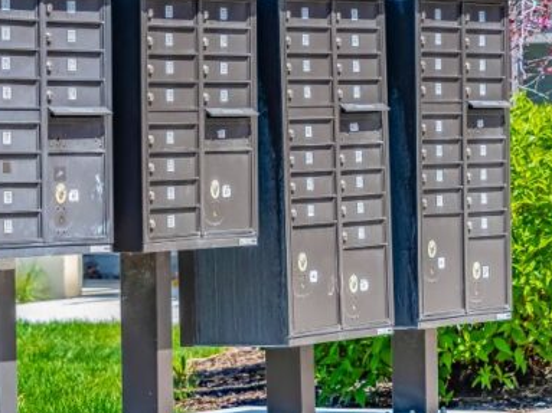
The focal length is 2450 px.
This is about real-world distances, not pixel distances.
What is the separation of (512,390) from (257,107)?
3049 millimetres

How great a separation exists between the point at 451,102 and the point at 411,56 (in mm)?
383

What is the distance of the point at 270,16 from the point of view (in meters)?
10.5

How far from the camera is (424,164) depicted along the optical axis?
11327mm

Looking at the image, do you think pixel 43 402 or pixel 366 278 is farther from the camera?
pixel 43 402

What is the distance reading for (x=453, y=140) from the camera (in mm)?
11498

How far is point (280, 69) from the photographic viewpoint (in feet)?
34.4

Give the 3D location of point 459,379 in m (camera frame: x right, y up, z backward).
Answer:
(0.95, -0.90, -12.83)

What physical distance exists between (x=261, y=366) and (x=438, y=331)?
230 cm

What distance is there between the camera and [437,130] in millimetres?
11391

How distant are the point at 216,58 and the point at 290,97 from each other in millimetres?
504

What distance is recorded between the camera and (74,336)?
57.4ft

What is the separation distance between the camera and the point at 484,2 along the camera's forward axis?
1165 cm

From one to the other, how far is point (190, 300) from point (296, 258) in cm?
53

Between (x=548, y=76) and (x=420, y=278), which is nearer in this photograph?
(x=420, y=278)

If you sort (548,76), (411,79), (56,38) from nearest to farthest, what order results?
(56,38) → (411,79) → (548,76)

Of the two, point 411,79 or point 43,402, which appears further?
point 43,402

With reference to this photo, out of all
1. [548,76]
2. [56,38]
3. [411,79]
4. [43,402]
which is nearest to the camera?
[56,38]

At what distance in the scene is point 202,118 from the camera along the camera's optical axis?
10.1 m

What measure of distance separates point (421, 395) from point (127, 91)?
8.10ft

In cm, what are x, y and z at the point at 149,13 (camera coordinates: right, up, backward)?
(-51, 78, -985)

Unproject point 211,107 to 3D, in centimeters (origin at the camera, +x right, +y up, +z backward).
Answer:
(-27, 41, -1014)

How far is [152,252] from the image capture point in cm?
997
